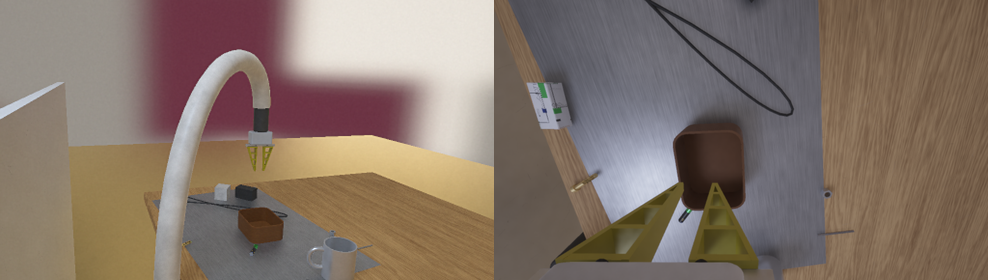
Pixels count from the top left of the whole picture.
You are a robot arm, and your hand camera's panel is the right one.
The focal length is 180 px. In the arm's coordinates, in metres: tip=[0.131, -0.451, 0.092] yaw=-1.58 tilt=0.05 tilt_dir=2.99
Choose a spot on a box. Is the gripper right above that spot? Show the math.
Box: at (550, 105)
Spot straight below the gripper: (718, 132)
Error right in the image ≈ -0.235 m
Error up in the image ≈ 0.039 m
Image right, in the arm's axes = (cos(yaw), sin(yaw)) = (cos(-1.58), sin(-1.58)) = (-0.009, -1.000)
Image up, in the arm's axes = (-sin(yaw), cos(yaw)) = (1.000, -0.009)
Move = error right · image right + error up · image up = -0.235 · (-0.009, -1.000) + 0.039 · (1.000, -0.009) = (0.041, 0.235) m
New position = tip + move = (0.131, -0.451) + (0.041, 0.235) = (0.172, -0.216) m
Length of the move = √(0.041² + 0.235²) = 0.239 m
Lined up (within 0.02 m)? 0.239 ≥ 0.02, so no
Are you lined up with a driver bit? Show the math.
Driver bit: at (835, 232)
Spot straight below the gripper: (718, 132)
Error right in the image ≈ 0.231 m
Error up in the image ≈ -0.200 m
Image right, in the arm's axes = (cos(yaw), sin(yaw)) = (cos(-1.58), sin(-1.58)) = (-0.009, -1.000)
Image up, in the arm's axes = (-sin(yaw), cos(yaw)) = (1.000, -0.009)
Move = error right · image right + error up · image up = 0.231 · (-0.009, -1.000) + (-0.200) · (1.000, -0.009) = (-0.202, -0.229) m
New position = tip + move = (0.131, -0.451) + (-0.202, -0.229) = (-0.071, -0.680) m
Length of the move = √((-0.202)² + (-0.229)²) = 0.305 m
Lined up (within 0.02 m)? 0.305 ≥ 0.02, so no
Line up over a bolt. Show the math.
Bolt: at (582, 183)
Spot straight below the gripper: (718, 132)
Error right in the image ≈ -0.231 m
Error up in the image ≈ -0.095 m
Image right, in the arm's axes = (cos(yaw), sin(yaw)) = (cos(-1.58), sin(-1.58)) = (-0.009, -1.000)
Image up, in the arm's axes = (-sin(yaw), cos(yaw)) = (1.000, -0.009)
Move = error right · image right + error up · image up = -0.231 · (-0.009, -1.000) + (-0.095) · (1.000, -0.009) = (-0.093, 0.232) m
New position = tip + move = (0.131, -0.451) + (-0.093, 0.232) = (0.038, -0.219) m
Length of the move = √((-0.093)² + 0.232²) = 0.250 m
Lined up before the move (within 0.02 m)? 0.250 ≥ 0.02, so no
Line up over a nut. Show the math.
Nut: at (828, 194)
Spot straight below the gripper: (718, 132)
Error right in the image ≈ 0.199 m
Error up in the image ≈ -0.112 m
Image right, in the arm's axes = (cos(yaw), sin(yaw)) = (cos(-1.58), sin(-1.58)) = (-0.009, -1.000)
Image up, in the arm's axes = (-sin(yaw), cos(yaw)) = (1.000, -0.009)
Move = error right · image right + error up · image up = 0.199 · (-0.009, -1.000) + (-0.112) · (1.000, -0.009) = (-0.114, -0.198) m
New position = tip + move = (0.131, -0.451) + (-0.114, -0.198) = (0.017, -0.649) m
Length of the move = √((-0.114)² + (-0.198)²) = 0.228 m
Lined up before the move (within 0.02 m)? 0.228 ≥ 0.02, so no
